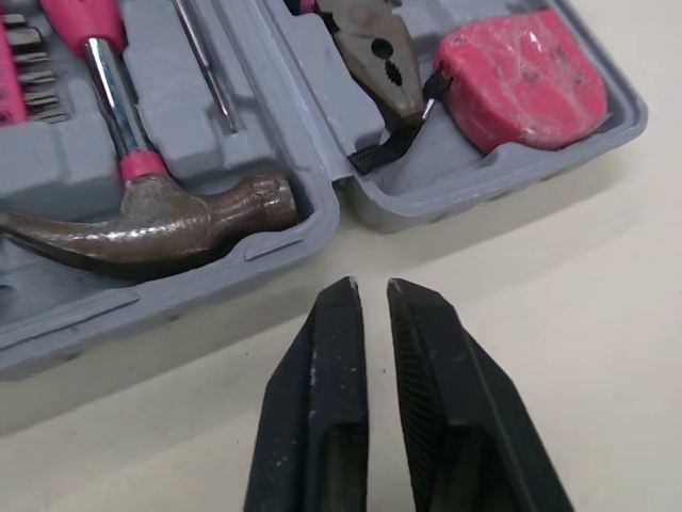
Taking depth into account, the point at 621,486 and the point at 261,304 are 120 mm apart.
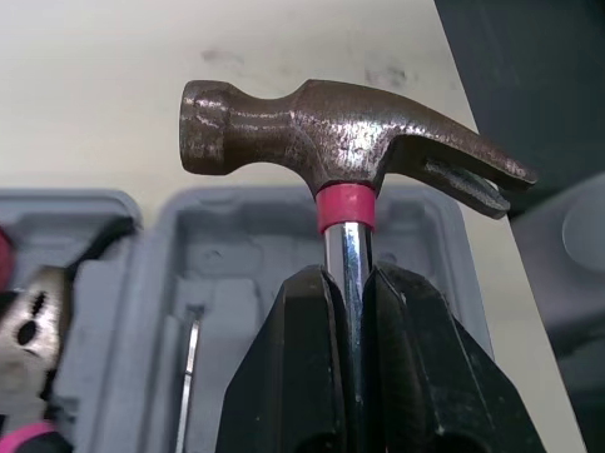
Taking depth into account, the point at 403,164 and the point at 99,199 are 139 mm apart.
